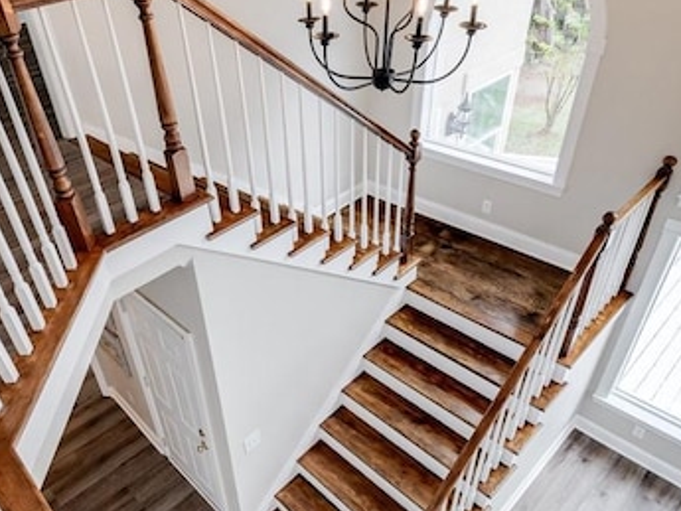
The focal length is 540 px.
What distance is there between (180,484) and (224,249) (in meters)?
2.50

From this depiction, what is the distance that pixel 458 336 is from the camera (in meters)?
3.97

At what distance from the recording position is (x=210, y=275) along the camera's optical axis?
98.7 inches

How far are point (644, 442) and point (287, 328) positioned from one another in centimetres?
285

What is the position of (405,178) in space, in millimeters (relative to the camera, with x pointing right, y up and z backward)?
(529, 669, -4924)

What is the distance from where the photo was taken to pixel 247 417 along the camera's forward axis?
3.17 meters

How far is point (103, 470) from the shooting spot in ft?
13.1

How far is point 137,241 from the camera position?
202 cm

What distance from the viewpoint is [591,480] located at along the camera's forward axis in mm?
4167

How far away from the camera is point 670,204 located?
3.57m

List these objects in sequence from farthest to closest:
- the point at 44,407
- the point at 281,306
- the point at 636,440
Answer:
the point at 636,440 > the point at 281,306 > the point at 44,407

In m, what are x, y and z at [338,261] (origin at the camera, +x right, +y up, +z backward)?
(-0.04, -0.04, -3.24)

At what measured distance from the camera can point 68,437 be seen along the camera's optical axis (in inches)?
165

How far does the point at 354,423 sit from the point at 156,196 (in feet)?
8.24

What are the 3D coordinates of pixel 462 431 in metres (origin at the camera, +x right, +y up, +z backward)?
(0.77, -1.16, -3.63)

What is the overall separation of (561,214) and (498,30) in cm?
142

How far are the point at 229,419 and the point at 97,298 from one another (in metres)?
1.40

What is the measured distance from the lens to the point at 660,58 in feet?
11.1

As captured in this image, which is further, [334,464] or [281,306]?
[334,464]

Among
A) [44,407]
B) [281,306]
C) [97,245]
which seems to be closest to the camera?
[44,407]

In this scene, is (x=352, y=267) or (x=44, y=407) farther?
(x=352, y=267)

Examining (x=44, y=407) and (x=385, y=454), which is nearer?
(x=44, y=407)

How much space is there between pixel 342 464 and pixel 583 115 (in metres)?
2.85
